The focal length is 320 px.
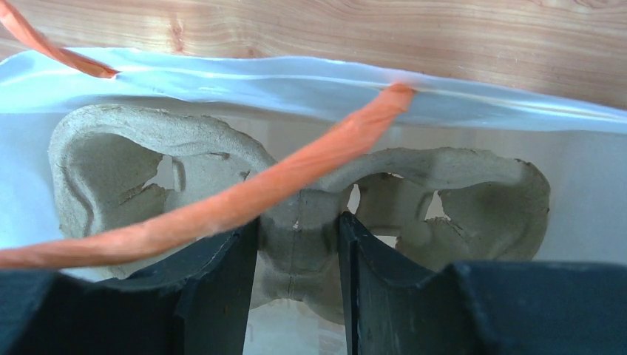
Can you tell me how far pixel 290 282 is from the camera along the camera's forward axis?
130 millimetres

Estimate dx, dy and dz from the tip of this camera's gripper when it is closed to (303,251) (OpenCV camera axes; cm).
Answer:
(0.3, 1.2, -2.3)

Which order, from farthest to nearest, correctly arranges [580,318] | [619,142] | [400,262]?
[619,142], [400,262], [580,318]

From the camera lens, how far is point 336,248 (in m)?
0.129

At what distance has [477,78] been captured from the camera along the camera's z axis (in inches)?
10.77

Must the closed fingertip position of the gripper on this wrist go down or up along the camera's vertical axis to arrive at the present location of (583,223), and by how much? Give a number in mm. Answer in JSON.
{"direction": "down", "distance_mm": 24}

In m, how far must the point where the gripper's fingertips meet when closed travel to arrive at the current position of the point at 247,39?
0.244

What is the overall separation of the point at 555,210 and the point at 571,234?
0.026 m

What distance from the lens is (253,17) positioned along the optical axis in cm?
31.7

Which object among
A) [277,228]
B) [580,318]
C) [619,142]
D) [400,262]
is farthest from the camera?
[619,142]

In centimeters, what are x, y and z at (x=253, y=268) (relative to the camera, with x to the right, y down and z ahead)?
(-2.3, 3.8, 13.2)

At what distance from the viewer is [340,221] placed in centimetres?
12.5

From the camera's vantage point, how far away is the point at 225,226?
3.85 inches

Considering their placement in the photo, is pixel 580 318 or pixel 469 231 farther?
pixel 469 231

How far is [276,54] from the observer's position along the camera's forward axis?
32.1cm

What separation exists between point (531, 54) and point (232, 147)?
0.264 m

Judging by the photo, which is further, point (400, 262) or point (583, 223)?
point (583, 223)

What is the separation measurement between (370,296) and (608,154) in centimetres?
30.9

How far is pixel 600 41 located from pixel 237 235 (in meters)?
0.306

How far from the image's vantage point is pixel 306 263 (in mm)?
128

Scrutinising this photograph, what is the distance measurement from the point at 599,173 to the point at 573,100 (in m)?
0.065

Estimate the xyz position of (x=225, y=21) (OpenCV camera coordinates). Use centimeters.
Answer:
(-8.7, -15.9, 32.7)

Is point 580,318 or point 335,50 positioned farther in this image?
point 335,50

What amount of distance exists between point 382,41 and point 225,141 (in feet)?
0.722

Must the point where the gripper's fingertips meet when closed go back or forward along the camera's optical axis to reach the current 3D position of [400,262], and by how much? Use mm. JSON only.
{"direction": "back", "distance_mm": 66}

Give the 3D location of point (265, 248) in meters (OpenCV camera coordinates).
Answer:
(-0.018, 0.030, 0.130)

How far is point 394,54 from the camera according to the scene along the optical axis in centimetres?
28.8
